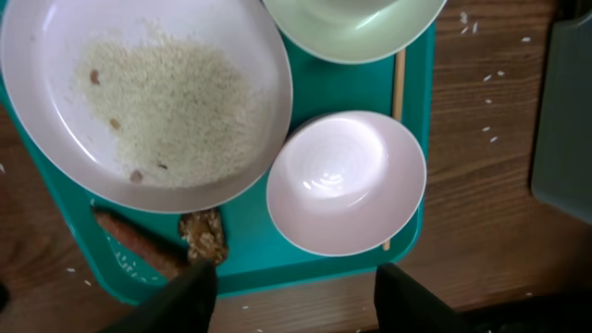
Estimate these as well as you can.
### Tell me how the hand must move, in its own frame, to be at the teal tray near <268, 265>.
Left by 1.1in, down by 5.8in and forward by 6.1in

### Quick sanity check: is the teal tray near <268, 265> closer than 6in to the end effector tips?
No

